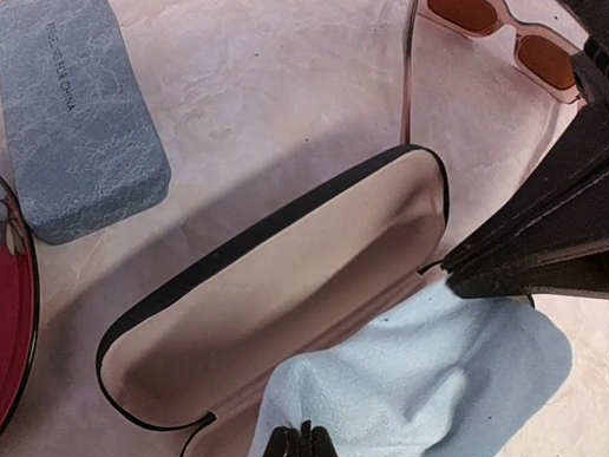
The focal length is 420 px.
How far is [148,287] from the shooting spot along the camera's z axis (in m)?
0.17

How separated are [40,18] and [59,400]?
0.632 ft

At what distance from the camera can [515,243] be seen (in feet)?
0.40

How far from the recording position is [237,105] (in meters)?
0.21

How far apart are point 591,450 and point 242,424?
203 millimetres

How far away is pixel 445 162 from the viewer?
0.734 ft

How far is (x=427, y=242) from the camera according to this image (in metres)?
0.19

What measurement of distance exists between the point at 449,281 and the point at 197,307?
88 millimetres

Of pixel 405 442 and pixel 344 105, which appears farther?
pixel 344 105

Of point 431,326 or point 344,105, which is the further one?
point 344,105

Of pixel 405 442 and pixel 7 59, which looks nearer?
pixel 405 442

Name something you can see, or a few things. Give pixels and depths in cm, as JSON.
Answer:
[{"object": "blue-grey case", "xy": [74, 99], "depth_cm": 16.0}, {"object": "pale blue cloth", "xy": [434, 391], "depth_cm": 12.3}, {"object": "open case", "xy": [270, 295], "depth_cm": 16.1}]

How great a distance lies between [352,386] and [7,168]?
194mm

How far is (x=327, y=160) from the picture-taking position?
210mm

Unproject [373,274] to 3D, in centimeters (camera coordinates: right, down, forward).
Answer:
(3.1, 2.0, 18.2)

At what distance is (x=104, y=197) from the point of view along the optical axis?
15.1 cm

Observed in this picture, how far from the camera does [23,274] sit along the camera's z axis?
0.15 meters

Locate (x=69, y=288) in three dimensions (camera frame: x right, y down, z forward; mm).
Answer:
(-105, 27, 165)
